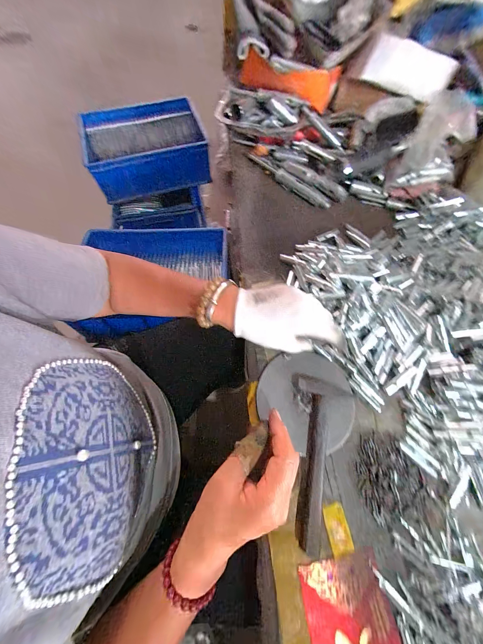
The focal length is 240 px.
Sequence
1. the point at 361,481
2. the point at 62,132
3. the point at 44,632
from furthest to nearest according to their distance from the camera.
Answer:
the point at 62,132
the point at 361,481
the point at 44,632

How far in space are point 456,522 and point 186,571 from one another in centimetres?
30.1

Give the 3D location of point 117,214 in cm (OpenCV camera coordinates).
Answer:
(-45.3, -39.3, 86.2)

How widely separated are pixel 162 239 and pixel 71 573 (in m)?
0.693

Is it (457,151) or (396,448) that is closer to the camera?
(396,448)

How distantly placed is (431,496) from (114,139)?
125.7 cm

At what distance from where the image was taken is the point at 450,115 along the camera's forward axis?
16.61 inches

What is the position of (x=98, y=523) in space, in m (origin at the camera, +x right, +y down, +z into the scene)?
(-0.132, 0.185, 0.217)

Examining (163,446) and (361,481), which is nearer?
(361,481)

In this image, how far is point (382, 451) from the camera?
29.7 cm

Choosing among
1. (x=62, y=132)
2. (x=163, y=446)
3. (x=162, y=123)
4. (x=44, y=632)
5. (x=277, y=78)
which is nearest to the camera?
(x=44, y=632)

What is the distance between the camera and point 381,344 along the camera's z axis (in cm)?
33.3

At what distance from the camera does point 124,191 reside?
827mm

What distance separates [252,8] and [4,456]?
2.316 ft

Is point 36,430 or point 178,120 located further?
point 178,120

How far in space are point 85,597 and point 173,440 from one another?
214mm

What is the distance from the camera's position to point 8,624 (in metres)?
0.153

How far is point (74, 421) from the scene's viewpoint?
9.09 inches

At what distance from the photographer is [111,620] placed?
24.0 centimetres

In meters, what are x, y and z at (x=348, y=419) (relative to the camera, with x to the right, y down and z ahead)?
(0.138, 0.126, 0.306)

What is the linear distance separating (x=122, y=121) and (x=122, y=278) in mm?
817

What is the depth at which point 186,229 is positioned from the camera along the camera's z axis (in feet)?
2.240

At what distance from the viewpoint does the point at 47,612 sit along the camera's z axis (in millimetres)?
174
